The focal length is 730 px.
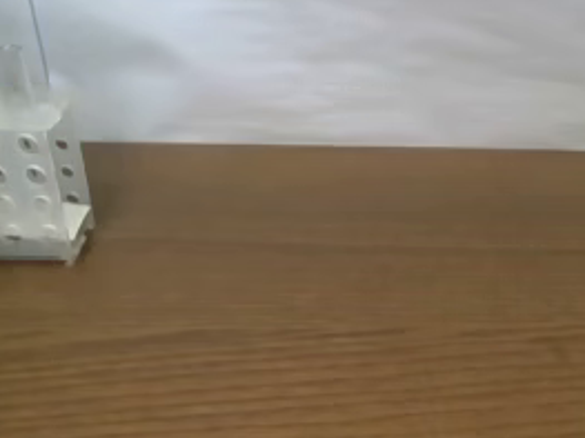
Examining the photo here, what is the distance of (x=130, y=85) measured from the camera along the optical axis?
2.029ft

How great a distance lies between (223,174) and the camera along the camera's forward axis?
0.581m

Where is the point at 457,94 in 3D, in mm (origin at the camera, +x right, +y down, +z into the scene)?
(139, -105, 606)

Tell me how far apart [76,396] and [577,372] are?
0.833 feet

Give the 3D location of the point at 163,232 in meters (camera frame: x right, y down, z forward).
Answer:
(-0.084, 0.010, 0.506)

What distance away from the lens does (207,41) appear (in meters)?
0.596

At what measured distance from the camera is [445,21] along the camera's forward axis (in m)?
0.577

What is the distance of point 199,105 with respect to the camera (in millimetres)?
624

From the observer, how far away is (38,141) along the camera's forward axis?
0.437 metres

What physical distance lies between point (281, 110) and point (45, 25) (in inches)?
7.36

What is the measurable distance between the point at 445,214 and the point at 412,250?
0.059 meters

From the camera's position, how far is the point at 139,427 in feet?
1.127

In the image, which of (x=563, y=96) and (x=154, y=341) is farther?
(x=563, y=96)

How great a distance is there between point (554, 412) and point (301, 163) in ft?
1.054

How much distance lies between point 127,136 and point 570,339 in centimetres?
40.7

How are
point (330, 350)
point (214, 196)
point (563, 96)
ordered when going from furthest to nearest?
point (563, 96) > point (214, 196) > point (330, 350)

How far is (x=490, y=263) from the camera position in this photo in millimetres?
464

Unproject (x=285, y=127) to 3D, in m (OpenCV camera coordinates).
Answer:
(-0.003, -0.076, 0.628)

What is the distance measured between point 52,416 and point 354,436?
141mm

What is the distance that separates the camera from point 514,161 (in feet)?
1.987

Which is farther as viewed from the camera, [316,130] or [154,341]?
[316,130]

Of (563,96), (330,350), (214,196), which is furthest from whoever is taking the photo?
(563,96)

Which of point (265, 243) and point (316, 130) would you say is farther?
point (316, 130)
